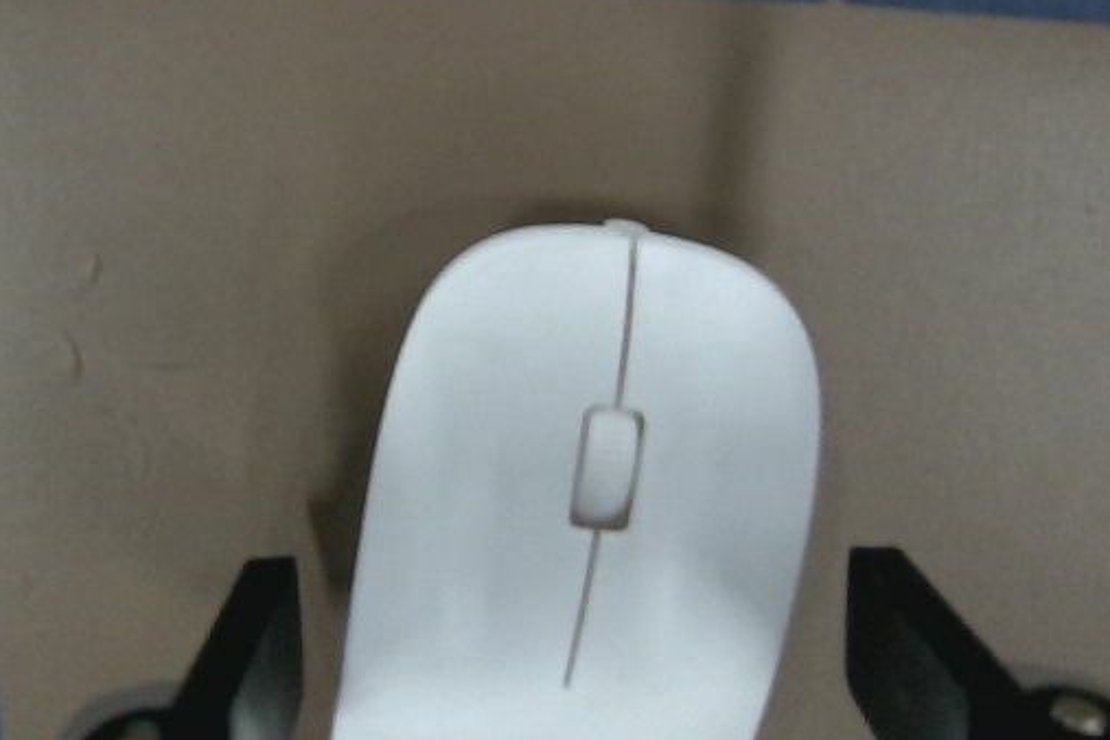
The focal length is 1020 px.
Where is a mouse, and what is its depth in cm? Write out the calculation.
Location: (592, 482)
Endpoints: (373, 467), (809, 528)
Apparent size = √((809 − 373)² + (528 − 467)²) = 440 px
Physical size ≈ 5.7 cm
Depth = focal length × physical size / apparent size = 1020 × 5.7 / 440 = 13.2 cm
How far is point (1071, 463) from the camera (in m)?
0.151
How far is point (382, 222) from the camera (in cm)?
13.5
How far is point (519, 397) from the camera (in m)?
0.127
